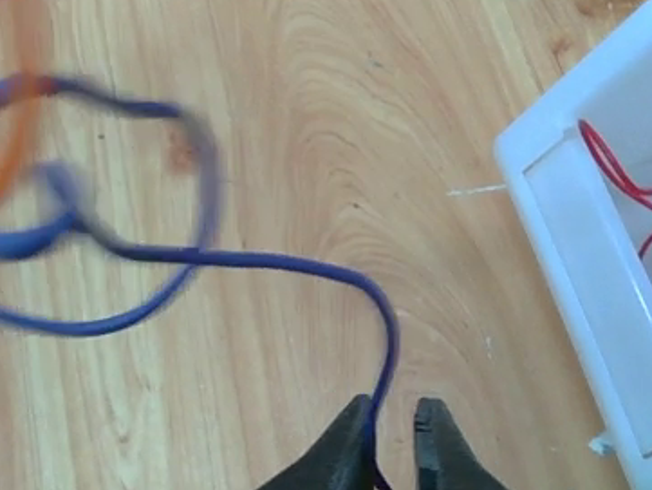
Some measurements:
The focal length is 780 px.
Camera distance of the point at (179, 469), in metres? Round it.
0.24 m.
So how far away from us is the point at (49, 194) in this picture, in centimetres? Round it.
29 cm.
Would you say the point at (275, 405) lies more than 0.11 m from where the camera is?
Yes.
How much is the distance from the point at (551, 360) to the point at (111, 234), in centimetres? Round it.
15 cm.
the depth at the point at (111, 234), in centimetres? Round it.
28 cm.
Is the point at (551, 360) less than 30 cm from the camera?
Yes.
